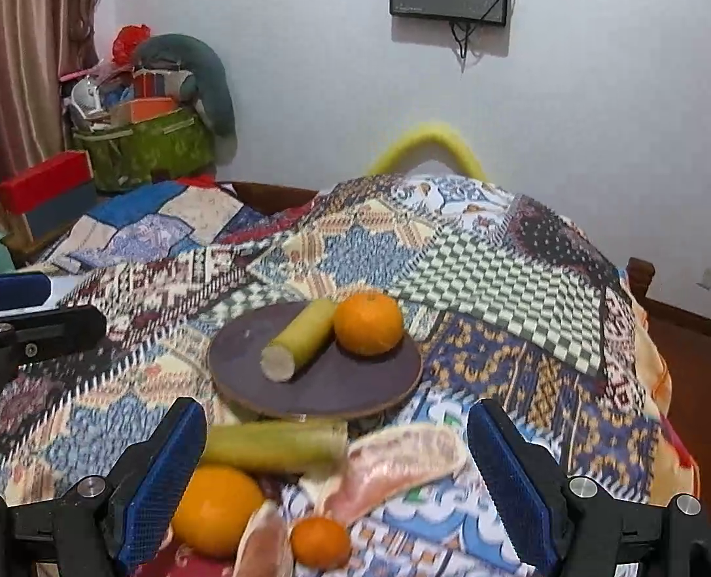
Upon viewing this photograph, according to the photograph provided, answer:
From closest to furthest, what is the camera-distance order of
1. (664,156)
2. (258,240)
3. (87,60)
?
(258,240), (664,156), (87,60)

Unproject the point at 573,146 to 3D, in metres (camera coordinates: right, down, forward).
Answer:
(0.761, -0.495, 1.199)

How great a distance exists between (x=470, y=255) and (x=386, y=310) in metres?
0.236

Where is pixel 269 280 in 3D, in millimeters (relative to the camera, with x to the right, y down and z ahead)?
(-104, -11, 488)

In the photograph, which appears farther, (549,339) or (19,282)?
(549,339)

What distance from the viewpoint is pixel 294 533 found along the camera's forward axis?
0.667 feet

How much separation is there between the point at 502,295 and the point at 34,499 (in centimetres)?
51.9

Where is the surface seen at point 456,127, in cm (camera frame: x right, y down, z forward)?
(36.1, -57.4, 133.2)

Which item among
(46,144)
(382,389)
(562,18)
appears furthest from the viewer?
(46,144)

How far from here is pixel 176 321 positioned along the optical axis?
386mm

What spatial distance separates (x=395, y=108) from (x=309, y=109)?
0.347 m

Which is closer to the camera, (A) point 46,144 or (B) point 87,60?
(A) point 46,144

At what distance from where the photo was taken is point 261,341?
37.3 cm

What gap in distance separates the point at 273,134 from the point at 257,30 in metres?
0.462

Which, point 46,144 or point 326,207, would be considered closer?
point 326,207

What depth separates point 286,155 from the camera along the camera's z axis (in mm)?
1635

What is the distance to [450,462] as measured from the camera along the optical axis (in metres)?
0.257

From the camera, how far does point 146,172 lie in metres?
1.381

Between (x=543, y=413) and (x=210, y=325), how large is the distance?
12.84 inches

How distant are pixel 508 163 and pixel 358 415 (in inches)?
51.27

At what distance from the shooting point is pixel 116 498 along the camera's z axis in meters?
0.060

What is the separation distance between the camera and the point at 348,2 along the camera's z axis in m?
1.199

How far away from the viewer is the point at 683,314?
129.1 centimetres
